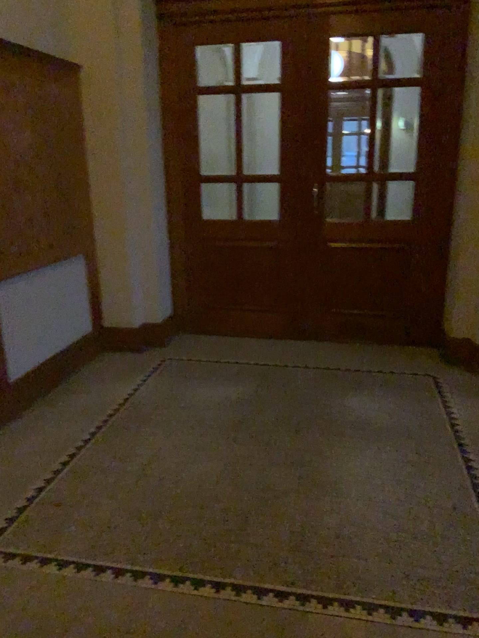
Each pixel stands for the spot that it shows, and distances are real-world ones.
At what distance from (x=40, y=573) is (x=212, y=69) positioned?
12.5ft

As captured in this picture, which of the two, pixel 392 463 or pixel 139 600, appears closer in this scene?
pixel 139 600

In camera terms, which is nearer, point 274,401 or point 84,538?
point 84,538

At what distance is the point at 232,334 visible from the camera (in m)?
4.90

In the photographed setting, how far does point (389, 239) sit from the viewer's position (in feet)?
14.6

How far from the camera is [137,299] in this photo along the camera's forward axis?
453cm

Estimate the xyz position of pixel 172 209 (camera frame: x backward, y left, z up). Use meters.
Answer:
(-4.67, 0.58, 0.90)

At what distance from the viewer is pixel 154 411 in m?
3.44

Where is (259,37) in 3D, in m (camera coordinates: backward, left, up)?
(-4.23, -0.17, 2.18)

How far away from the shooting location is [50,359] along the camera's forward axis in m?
3.74

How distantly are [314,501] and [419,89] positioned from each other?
3.19 m

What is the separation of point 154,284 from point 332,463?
2.40 m

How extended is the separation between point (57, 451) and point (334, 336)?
8.66 ft

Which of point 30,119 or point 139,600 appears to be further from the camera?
point 30,119

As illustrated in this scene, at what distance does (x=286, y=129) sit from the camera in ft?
14.3

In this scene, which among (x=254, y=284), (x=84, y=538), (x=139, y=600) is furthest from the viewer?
(x=254, y=284)

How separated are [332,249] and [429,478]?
7.69ft

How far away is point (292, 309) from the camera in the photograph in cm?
477

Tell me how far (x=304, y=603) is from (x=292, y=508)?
0.55 meters

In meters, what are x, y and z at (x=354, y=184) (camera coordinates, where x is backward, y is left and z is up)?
(-4.39, -0.95, 1.05)

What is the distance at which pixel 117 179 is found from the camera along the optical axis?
165 inches

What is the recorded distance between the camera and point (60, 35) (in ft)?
12.2

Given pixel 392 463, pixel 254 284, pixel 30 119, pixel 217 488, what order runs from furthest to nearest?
pixel 254 284 → pixel 30 119 → pixel 392 463 → pixel 217 488
